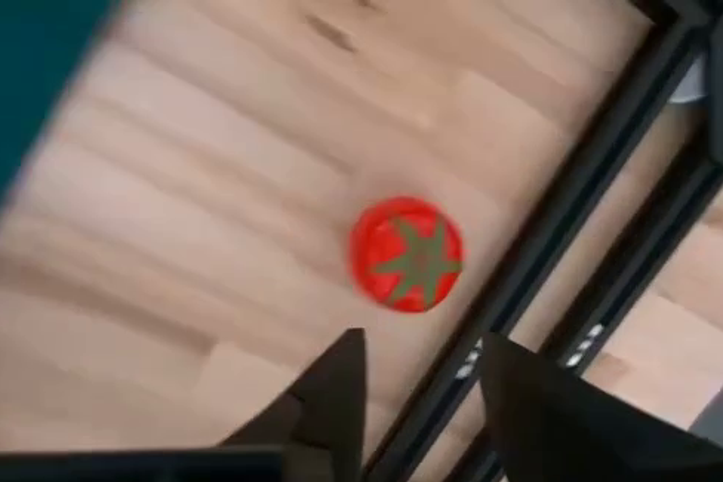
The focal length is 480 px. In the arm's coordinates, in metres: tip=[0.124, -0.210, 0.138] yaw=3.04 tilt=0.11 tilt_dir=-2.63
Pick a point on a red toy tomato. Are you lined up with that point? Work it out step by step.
Red toy tomato: at (403, 242)
Where the gripper would land: (374, 241)
Error right in the image ≈ 0.012 m
Error up in the image ≈ -0.001 m
Image right, in the arm's axes = (cos(yaw), sin(yaw)) = (cos(3.04), sin(3.04)) = (-0.995, 0.101)
Image up, in the arm's axes = (-sin(yaw), cos(yaw)) = (-0.101, -0.995)
Move = error right × image right + error up × image up = 0.012 × (-0.995, 0.101) + (-0.001) × (-0.101, -0.995) = (-0.012, 0.002) m
Target = tip + move = (0.124, -0.210) + (-0.012, 0.002) = (0.112, -0.208) m
Distance to move = √((-0.012)² + 0.002²) = 0.012 m
Lined up (within 0.02 m)? 0.012 < 0.02, so yes
